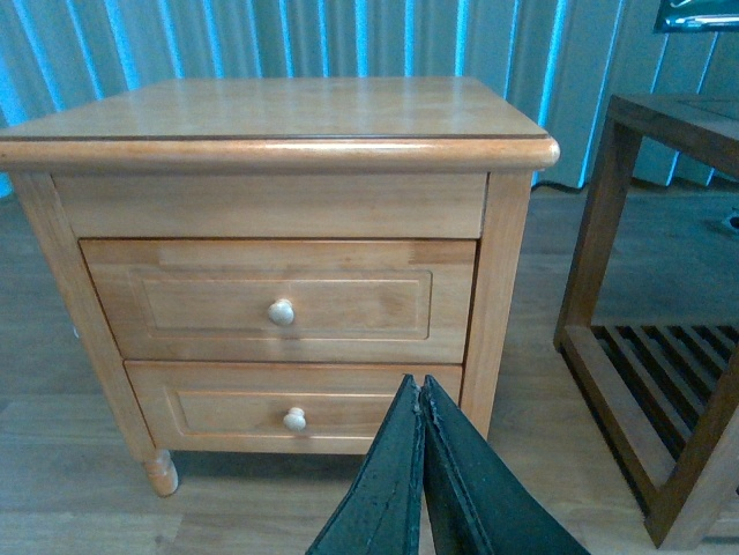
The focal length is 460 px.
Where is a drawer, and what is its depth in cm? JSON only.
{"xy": [371, 301], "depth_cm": 45.1}
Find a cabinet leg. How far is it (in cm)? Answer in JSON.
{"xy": [159, 468], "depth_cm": 61.2}
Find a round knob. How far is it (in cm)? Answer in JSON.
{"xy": [293, 421], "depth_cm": 52.5}
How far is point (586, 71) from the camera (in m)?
1.464
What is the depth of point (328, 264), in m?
0.430
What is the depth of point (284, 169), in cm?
37.3
